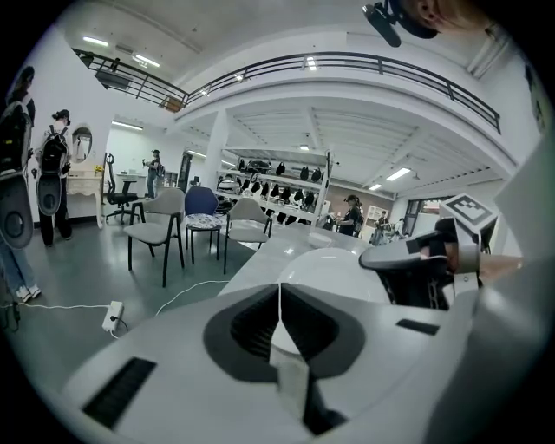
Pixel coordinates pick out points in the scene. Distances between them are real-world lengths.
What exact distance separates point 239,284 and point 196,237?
7.048 ft

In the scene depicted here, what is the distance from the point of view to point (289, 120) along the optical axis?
2475 millimetres

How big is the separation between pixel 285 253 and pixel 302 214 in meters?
1.301

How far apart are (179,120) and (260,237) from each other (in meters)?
4.132

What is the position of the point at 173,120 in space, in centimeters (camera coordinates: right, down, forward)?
(-313.5, -305.5, 269.0)

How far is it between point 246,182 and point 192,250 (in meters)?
1.842

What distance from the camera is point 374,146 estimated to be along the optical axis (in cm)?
237.5

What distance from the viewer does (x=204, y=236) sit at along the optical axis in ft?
6.855

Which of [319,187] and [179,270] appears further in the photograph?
[319,187]

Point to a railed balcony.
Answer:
(347, 65)

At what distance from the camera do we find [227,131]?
7.117 ft

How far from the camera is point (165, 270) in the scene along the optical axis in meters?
0.826

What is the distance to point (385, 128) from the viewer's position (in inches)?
65.24

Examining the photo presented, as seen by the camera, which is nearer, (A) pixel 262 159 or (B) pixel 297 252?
(B) pixel 297 252

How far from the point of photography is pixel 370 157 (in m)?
2.937

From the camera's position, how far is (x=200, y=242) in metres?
1.835

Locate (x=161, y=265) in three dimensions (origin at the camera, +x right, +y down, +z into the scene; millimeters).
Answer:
(-1226, 465, 1067)

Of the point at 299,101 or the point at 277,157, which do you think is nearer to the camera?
the point at 299,101
